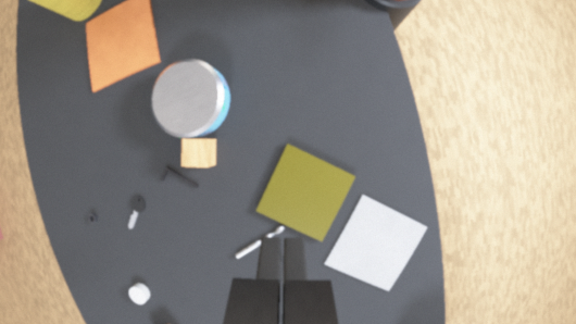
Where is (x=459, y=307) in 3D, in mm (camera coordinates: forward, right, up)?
(1137, 850, -709)

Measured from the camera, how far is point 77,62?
1.062 feet

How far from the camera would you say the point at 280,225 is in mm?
327

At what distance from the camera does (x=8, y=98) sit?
117.3 cm

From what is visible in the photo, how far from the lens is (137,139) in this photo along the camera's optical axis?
12.91 inches

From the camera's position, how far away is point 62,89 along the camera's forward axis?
32.8cm

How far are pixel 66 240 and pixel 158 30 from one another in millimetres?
340

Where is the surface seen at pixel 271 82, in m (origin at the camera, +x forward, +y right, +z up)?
(0.314, -0.019, 0.089)

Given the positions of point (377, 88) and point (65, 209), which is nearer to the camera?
point (377, 88)

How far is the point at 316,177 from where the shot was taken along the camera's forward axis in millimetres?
314

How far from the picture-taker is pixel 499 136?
106.2 centimetres

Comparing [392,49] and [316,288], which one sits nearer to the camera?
[316,288]

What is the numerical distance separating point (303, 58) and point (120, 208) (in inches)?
11.75

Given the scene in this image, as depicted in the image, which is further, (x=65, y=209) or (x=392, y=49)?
(x=65, y=209)

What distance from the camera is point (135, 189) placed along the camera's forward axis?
33.4 centimetres

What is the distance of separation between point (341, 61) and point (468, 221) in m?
1.149

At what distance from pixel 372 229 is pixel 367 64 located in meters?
0.188
